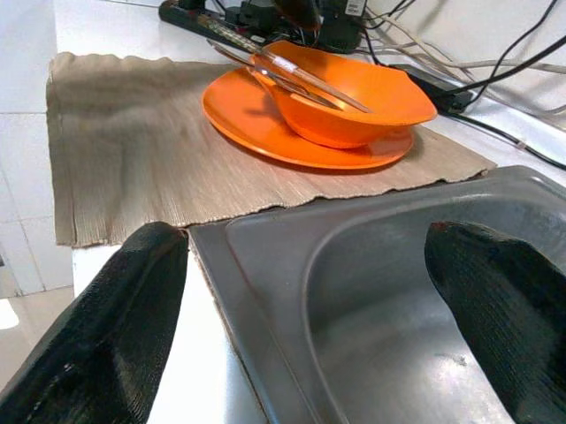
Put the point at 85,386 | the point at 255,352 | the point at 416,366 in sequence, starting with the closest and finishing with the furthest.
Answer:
1. the point at 85,386
2. the point at 255,352
3. the point at 416,366

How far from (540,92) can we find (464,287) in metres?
0.509

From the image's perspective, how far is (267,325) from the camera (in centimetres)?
18.1

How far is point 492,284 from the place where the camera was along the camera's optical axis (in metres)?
0.073

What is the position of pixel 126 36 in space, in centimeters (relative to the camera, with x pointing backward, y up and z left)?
(-51.3, 25.7, 22.9)

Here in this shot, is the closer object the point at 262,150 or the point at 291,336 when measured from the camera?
the point at 291,336

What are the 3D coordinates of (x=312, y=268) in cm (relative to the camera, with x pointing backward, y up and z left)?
(-23.0, -3.8, -1.9)

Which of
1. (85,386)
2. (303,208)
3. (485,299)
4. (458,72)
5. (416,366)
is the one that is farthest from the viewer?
(458,72)

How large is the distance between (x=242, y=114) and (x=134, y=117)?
0.353 feet

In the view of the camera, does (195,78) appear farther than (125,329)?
Yes

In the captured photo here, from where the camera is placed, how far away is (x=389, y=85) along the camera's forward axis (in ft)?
1.285

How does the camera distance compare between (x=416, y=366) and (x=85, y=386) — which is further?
(x=416, y=366)

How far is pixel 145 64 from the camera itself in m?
0.427

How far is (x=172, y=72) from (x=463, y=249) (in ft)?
1.400

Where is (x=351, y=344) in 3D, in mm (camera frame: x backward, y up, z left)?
(-365, -138, -71)

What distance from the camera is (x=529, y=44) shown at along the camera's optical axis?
1.499 feet

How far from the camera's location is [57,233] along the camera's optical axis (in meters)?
0.205

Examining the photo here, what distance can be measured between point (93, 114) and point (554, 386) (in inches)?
14.07

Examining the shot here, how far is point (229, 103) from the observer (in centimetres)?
38.2

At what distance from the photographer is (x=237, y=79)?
1.394ft

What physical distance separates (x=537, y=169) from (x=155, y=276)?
1.615 ft

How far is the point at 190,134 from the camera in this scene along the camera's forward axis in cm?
31.9
